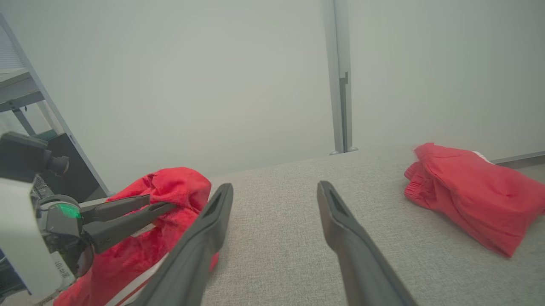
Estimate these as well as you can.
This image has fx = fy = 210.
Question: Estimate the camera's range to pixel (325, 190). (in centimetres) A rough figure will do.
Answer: About 10cm

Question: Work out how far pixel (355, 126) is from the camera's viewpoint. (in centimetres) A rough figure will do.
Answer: About 74cm

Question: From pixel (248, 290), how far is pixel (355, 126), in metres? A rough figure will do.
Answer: About 0.67m

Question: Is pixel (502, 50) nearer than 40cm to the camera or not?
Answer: No

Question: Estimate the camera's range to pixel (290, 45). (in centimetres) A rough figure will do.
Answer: About 63cm

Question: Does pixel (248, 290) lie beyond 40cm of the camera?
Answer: No

